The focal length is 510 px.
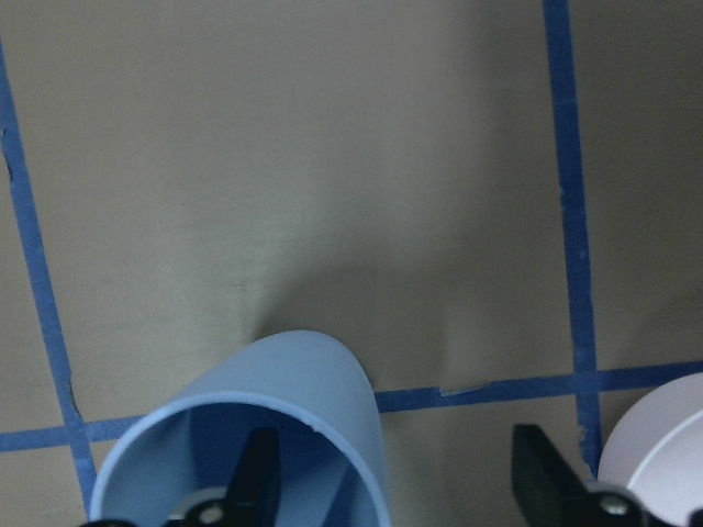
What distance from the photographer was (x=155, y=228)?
0.225 metres

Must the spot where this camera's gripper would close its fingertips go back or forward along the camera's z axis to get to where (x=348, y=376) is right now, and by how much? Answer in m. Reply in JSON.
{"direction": "forward", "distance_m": 0.028}

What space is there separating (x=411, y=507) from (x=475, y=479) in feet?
0.108

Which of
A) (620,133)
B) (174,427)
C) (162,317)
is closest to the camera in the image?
(174,427)

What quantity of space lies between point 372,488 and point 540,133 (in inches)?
5.94

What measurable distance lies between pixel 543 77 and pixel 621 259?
0.268ft

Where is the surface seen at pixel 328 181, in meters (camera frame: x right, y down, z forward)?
(-0.012, -0.034, 0.216)

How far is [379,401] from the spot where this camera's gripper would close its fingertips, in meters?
0.069

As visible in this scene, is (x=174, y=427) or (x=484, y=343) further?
(x=484, y=343)

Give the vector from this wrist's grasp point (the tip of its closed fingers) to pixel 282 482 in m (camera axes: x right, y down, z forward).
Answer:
(-0.042, 0.032, 0.047)

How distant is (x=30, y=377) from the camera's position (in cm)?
24.1

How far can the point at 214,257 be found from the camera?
22.5 cm

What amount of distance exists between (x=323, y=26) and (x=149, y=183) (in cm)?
9.9

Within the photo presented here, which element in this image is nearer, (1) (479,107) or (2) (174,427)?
(2) (174,427)

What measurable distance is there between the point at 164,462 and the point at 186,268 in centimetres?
8.6

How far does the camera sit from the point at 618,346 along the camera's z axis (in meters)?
0.217

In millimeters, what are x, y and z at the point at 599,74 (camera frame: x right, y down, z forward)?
(96, -75, 201)

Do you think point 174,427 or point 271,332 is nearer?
point 174,427

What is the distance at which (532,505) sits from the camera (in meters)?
0.133

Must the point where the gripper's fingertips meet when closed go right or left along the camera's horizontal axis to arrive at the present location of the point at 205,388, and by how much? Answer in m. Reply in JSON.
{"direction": "left", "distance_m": 0.053}

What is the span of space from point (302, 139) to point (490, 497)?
0.182 m

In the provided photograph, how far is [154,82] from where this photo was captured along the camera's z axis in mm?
214

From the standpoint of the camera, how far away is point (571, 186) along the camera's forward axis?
20.9 cm

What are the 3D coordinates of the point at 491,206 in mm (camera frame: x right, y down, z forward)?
(56, -23, 212)

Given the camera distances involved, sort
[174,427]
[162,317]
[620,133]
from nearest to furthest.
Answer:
[174,427] → [620,133] → [162,317]

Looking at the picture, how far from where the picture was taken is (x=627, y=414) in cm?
21.5

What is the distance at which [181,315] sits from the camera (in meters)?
0.230
